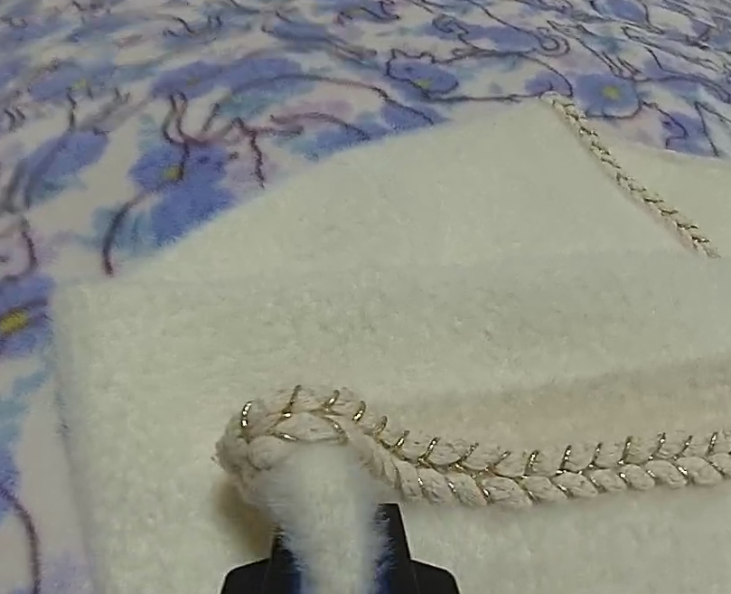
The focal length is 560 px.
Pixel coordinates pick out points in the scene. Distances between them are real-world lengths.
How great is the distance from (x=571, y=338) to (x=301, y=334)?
0.265 ft

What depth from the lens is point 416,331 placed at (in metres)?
0.159

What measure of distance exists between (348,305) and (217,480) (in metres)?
0.063

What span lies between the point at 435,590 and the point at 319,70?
0.923 ft

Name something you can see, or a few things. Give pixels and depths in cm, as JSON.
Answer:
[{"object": "cream fleece coat", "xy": [649, 584], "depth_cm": 12.1}]

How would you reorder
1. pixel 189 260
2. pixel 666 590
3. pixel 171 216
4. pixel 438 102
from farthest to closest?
pixel 438 102 → pixel 171 216 → pixel 189 260 → pixel 666 590

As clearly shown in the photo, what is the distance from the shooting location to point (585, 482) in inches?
5.36

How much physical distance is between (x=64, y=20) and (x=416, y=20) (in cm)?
27.2

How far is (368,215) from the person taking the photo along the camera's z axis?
0.665ft

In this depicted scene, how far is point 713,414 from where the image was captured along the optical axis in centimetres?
15.1

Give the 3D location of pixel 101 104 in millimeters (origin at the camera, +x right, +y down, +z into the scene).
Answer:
(-142, -111, 271)

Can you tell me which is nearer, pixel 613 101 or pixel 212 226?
pixel 212 226

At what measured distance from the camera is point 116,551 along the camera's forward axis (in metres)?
0.117

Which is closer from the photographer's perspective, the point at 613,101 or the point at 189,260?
the point at 189,260

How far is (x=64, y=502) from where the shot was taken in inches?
5.60

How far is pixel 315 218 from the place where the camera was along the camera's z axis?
7.95 inches

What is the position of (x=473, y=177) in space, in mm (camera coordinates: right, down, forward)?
(44, -49, 221)

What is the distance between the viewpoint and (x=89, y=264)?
0.654 ft
